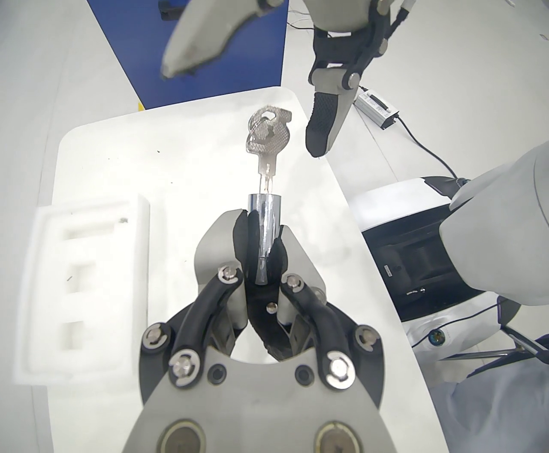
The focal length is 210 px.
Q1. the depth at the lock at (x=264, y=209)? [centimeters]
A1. 11.0 cm or so.

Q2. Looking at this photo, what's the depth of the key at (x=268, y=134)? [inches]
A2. It's roughly 4.6 in from the lens.

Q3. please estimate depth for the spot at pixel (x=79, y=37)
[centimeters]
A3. That's 159.2 cm.

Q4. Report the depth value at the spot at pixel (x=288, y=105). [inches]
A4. 20.0 in, roughly.

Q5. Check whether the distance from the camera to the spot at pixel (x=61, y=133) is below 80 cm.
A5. no

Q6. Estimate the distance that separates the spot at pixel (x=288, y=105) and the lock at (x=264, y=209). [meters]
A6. The distance is about 0.504 m.

